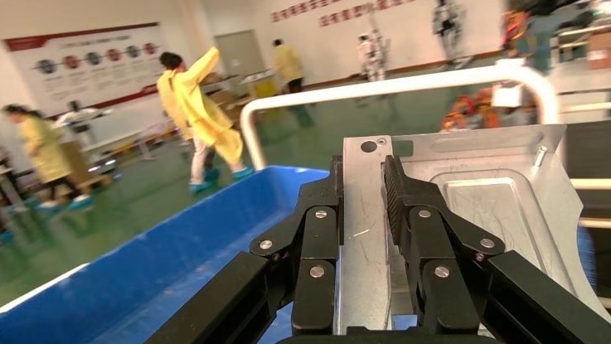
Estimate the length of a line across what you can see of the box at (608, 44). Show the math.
True size ≈ 28.8 cm
Edge pixels: (608, 32), (608, 67)
Size in pixels = 67 - 32 = 35 px
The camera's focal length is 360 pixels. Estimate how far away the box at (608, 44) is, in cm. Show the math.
Depth = focal length · true size / size in pixels = 360 · 28.8 / 35 = 296.2 cm
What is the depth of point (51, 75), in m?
5.01
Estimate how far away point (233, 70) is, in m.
6.29
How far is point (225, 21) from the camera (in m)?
6.32
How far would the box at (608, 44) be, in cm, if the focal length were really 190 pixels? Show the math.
Depth = focal length · true size / size in pixels = 190 · 28.8 / 35 = 156.3 cm
